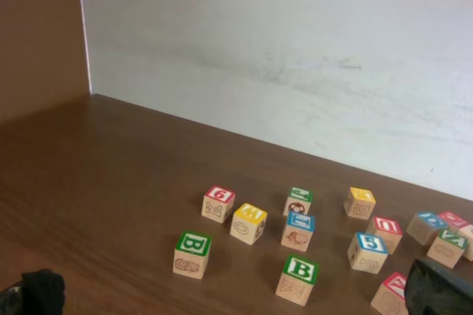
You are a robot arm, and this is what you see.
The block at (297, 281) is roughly 2.9 centimeters across.
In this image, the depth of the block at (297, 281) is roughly 29.8 centimeters.
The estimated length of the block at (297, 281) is 4.1 centimeters.
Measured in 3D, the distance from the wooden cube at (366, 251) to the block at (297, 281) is 10.1 centimeters.
